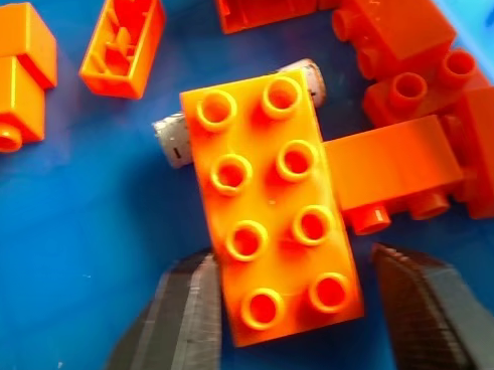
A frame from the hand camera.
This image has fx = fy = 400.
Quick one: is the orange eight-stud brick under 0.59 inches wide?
nope
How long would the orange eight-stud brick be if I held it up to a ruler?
~2.4 inches
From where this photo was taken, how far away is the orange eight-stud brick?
~3.7 inches
